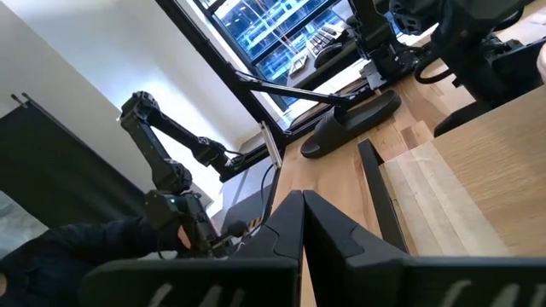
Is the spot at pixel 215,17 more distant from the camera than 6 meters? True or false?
false
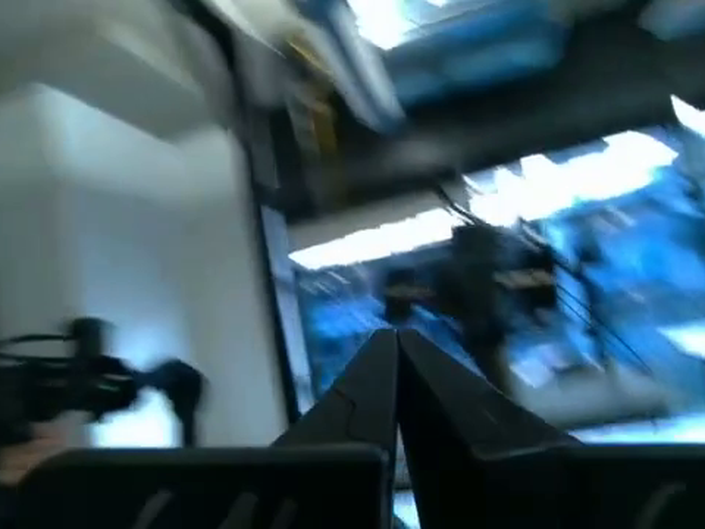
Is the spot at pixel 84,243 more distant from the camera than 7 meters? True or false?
false
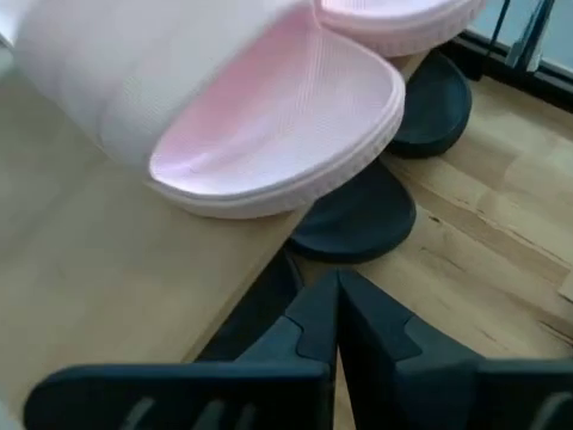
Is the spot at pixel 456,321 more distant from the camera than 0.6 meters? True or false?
false
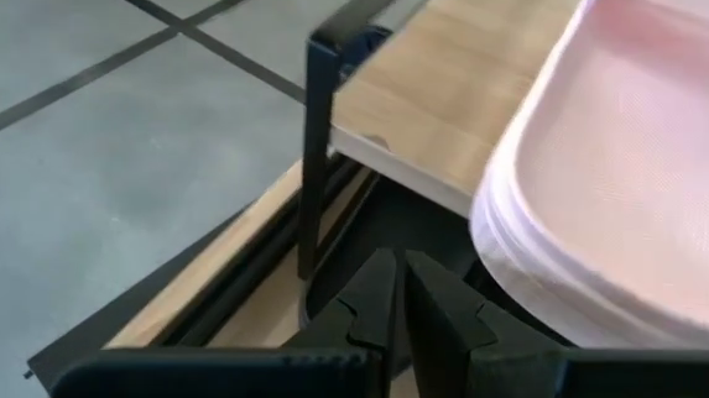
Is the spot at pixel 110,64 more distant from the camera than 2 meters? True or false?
false
